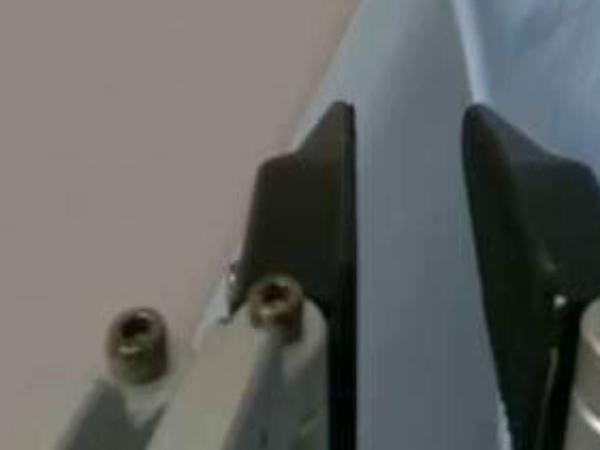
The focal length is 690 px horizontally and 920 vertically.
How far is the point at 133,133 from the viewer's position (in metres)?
0.631

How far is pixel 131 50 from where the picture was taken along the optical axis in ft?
2.096

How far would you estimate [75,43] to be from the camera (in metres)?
0.605

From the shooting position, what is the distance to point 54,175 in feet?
1.892

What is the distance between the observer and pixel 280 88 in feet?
2.463

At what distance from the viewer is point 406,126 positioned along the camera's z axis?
72.2 centimetres
